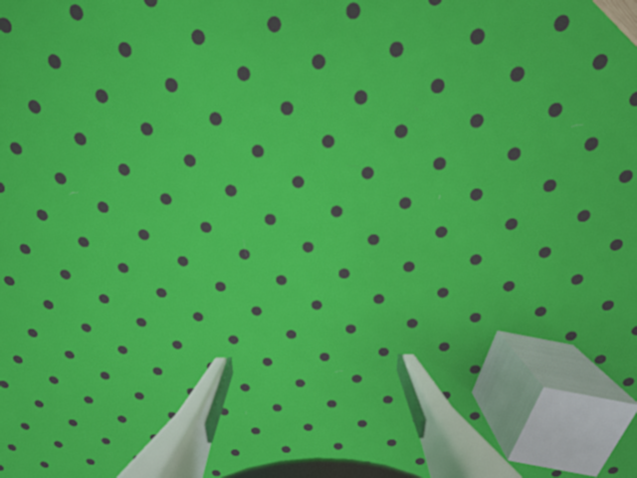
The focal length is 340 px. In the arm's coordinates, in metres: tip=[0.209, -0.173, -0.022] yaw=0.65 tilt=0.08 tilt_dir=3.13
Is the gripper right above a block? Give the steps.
Block: at (550, 404)
Where the gripper would land: (321, 285)
Error right in the picture ≈ 0.114 m
Error up in the picture ≈ -0.039 m
Picture right, in the arm's axes = (cos(yaw), sin(yaw)) = (cos(0.65), sin(0.65)) = (0.796, 0.605)
Picture up, in the arm's axes = (-sin(yaw), cos(yaw)) = (-0.605, 0.796)
Move = error right * picture right + error up * picture up = 0.114 * (0.796, 0.605) + (-0.039) * (-0.605, 0.796) = (0.114, 0.038) m
Goal = tip + move = (0.209, -0.173) + (0.114, 0.038) = (0.323, -0.135) m
Length of the move = sqrt(0.114^2 + 0.038^2) = 0.120 m
Lined up (within 0.02 m)? 0.120 >= 0.02, so no
